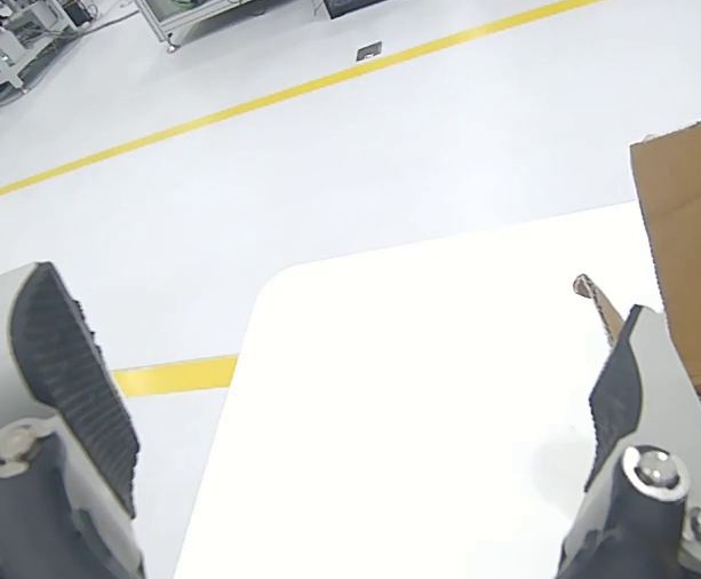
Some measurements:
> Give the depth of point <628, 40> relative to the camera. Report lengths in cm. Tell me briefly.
Roughly 172 centimetres from the viewpoint.
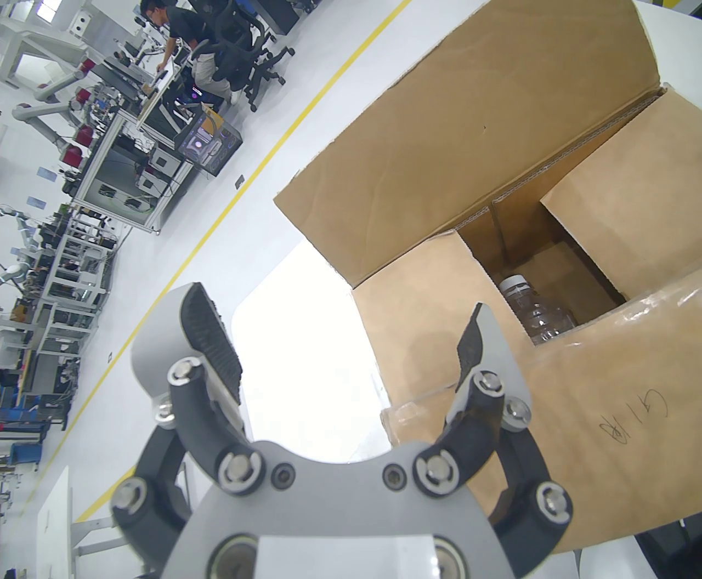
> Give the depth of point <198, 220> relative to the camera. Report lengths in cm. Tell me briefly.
Roughly 252 centimetres from the viewpoint.
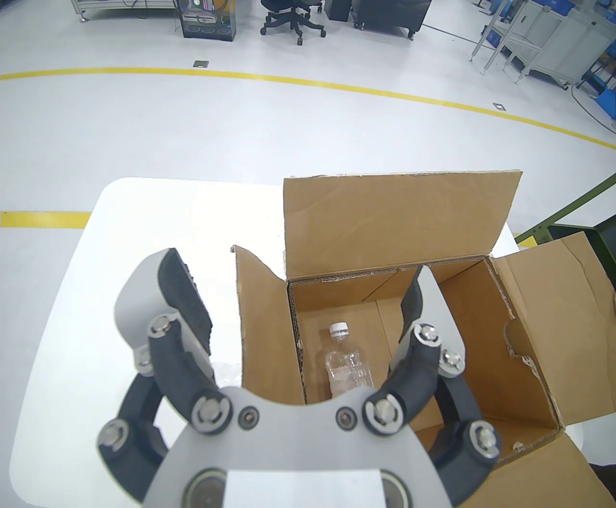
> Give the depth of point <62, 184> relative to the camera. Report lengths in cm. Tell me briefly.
Roughly 115 centimetres from the viewpoint.
